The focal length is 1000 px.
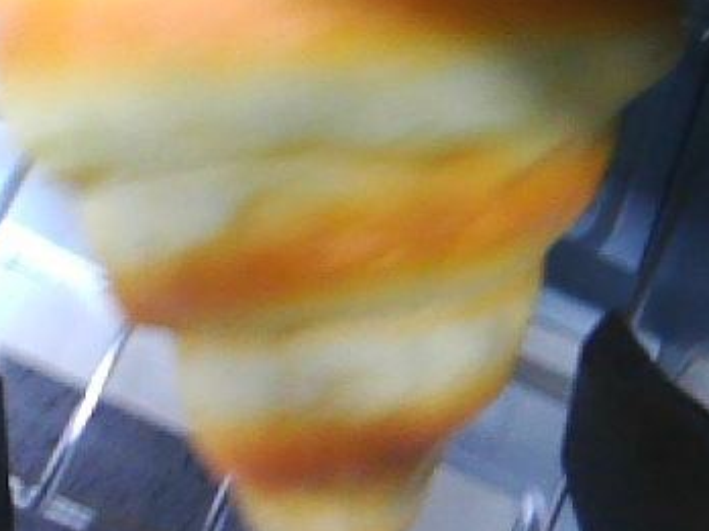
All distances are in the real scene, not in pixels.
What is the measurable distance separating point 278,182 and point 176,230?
0.54 inches

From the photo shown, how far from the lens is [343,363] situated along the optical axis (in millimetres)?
111

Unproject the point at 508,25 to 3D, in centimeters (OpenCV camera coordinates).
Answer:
(1.5, -2.3, 9.7)

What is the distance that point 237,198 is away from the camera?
0.333 feet

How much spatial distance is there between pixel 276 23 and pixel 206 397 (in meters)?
0.048

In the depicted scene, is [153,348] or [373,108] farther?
[153,348]

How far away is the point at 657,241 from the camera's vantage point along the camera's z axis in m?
0.204

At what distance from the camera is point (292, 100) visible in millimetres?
94

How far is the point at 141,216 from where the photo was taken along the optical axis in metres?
0.107

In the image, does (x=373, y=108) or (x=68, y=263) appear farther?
(x=68, y=263)

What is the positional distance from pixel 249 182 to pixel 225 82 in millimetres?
11

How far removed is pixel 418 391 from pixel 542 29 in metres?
0.042

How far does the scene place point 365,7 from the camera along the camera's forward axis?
9.0cm

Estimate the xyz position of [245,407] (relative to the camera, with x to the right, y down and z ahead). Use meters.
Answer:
(-0.013, 0.016, 0.118)

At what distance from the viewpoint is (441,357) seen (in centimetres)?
11.2

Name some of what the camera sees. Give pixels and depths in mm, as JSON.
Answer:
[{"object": "bread", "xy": [320, 143], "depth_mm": 97}]

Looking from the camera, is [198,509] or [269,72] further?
[198,509]

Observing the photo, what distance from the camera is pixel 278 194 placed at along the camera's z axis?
10.0 centimetres
